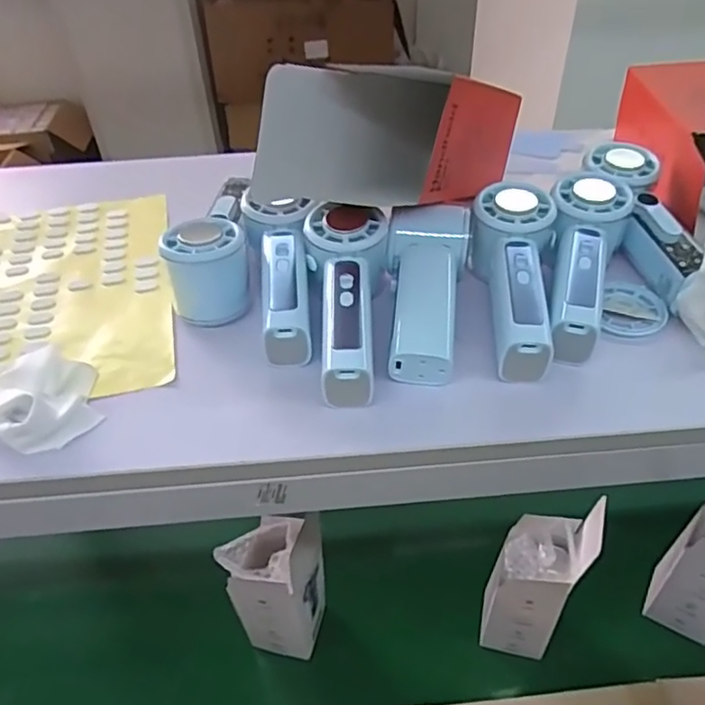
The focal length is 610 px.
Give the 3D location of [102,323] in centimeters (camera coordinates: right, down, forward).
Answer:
(-18.2, -2.1, 44.4)

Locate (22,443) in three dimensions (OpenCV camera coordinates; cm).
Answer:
(-19.3, 5.3, 35.7)

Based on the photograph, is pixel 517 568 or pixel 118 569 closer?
pixel 517 568

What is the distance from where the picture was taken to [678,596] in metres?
0.674

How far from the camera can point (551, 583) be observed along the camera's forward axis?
603mm

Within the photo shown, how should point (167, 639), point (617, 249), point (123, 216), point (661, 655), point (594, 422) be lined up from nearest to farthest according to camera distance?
point (594, 422) < point (617, 249) < point (123, 216) < point (661, 655) < point (167, 639)

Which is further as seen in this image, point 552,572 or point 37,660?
point 37,660

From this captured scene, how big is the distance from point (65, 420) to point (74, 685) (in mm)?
614

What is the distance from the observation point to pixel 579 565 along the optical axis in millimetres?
583

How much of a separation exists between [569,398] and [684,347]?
91 millimetres

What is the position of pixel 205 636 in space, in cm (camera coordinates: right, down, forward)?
(-20.2, 39.1, 83.8)

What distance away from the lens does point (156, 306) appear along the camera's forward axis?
45.3 cm

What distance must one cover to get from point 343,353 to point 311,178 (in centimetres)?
13.2

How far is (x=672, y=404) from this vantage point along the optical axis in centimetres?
38.7

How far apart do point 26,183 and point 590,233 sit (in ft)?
1.746

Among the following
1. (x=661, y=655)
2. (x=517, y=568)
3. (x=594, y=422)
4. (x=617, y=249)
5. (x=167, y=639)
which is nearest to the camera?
(x=594, y=422)

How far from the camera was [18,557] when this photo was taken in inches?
31.65

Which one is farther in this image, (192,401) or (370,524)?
(370,524)

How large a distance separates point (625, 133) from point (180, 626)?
0.816 metres

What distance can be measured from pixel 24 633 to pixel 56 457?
0.579 metres

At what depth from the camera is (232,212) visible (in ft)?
1.529

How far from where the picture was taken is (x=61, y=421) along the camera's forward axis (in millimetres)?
363

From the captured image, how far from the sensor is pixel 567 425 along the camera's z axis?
382mm
